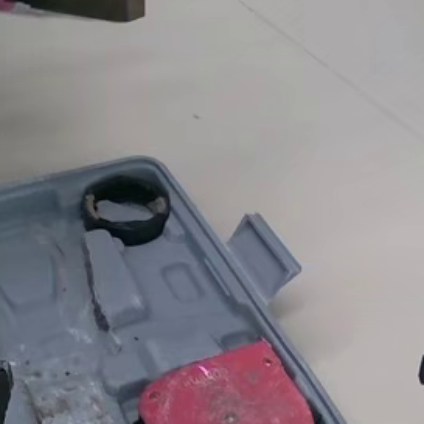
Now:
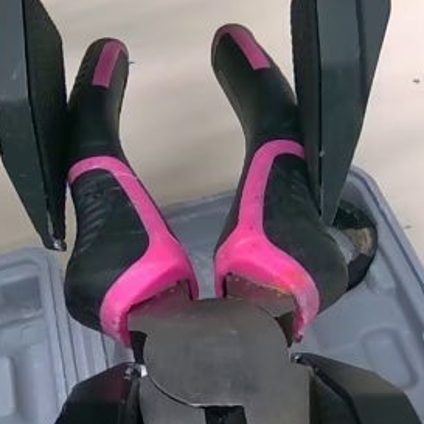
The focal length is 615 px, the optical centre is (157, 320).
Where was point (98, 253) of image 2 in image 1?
moved
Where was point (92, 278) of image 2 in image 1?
moved
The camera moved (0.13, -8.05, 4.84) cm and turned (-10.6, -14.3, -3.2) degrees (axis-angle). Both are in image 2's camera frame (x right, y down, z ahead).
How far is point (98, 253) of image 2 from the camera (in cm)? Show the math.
Same point in image 1: it moved, so can't triangulate
Estimated depth ≈ 11.1 cm
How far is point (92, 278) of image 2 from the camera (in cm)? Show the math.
Same point in image 1: it moved, so can't triangulate
Estimated depth ≈ 11.0 cm
